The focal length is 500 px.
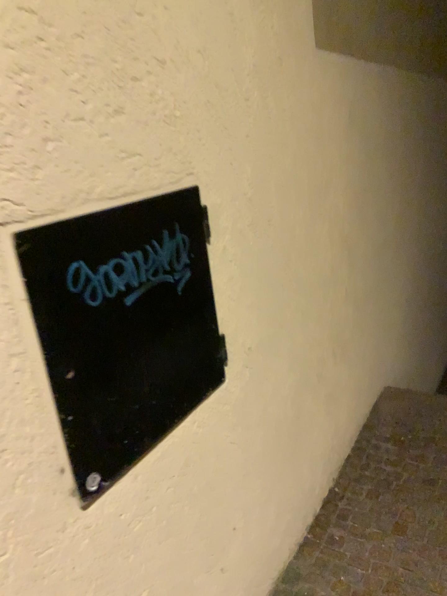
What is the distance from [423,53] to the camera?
380 cm

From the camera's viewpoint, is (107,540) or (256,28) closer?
(107,540)

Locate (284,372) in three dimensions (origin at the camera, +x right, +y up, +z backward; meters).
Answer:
(0.20, -0.26, -1.62)

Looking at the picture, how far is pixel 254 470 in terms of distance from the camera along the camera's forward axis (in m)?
1.49

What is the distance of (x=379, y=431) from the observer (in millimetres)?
2383

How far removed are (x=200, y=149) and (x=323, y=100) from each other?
3.11 feet

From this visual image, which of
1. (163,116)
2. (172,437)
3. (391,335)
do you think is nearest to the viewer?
(163,116)

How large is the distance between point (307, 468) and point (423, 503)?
481 mm

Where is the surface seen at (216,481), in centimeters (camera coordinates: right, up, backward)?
(-2, -51, -132)

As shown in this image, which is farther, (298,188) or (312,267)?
(312,267)

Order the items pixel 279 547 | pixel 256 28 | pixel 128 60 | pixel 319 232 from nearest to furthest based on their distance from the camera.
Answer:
pixel 128 60 → pixel 256 28 → pixel 279 547 → pixel 319 232

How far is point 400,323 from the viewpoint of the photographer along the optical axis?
10.7 ft

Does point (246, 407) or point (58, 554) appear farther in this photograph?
point (246, 407)

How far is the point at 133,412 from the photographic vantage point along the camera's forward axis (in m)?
1.01

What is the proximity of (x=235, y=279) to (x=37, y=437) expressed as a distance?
0.69 m

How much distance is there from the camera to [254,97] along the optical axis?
1394 mm

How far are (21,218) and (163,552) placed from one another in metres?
0.82

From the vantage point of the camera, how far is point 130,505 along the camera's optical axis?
1.03 meters

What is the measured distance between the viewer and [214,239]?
1248 mm

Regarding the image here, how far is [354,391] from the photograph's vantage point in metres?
2.33

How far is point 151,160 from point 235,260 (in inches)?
16.3

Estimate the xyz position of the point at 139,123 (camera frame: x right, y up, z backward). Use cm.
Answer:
(-16, 33, -99)

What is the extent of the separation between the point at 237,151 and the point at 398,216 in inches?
78.1
